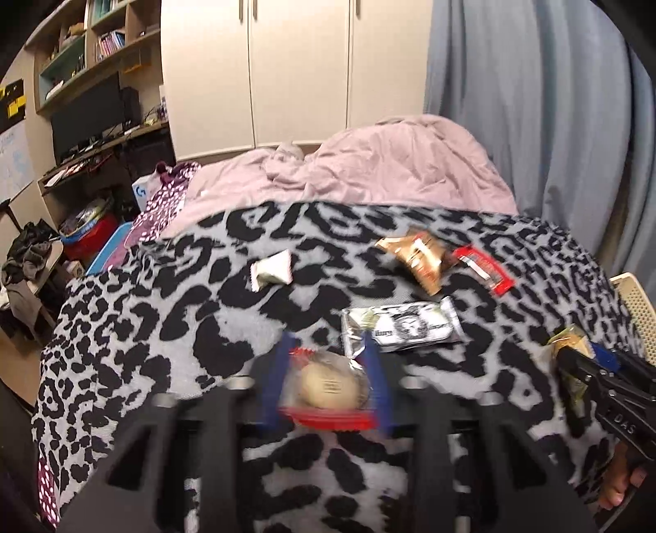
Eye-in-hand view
Depth comparison between the red packet seen at <484, 271> and the leopard-print blanket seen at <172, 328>: which is farther?
the red packet
the small white packet seen at <273, 271> how wide
Answer in inches.
approx. 1.0 inches
Compute the depth of the round pastry in camera coordinates. Answer in inches.
approx. 3.9 inches
The gold-brown packet seen at <418, 258> — depth (inches)?
approx. 8.0 inches
I'd like the distance from the camera to the pink duvet. Answer in inches.
approx. 29.0 inches
From where the camera stands, is the silver packet seen at <406, 328> or the small white packet seen at <273, 271> closer?
the silver packet
